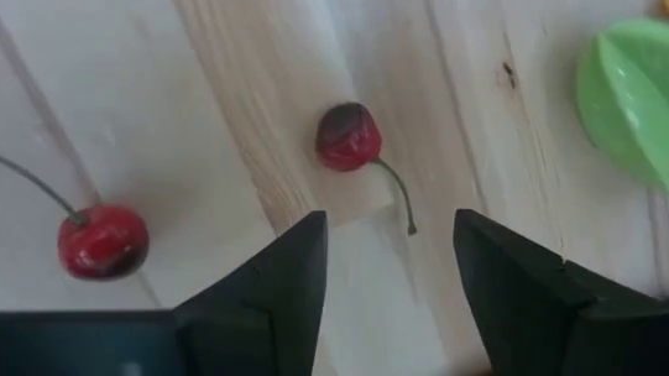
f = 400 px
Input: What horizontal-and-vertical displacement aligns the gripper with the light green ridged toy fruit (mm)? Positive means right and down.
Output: (92, -24)
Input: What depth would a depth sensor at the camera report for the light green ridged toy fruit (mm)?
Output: 136
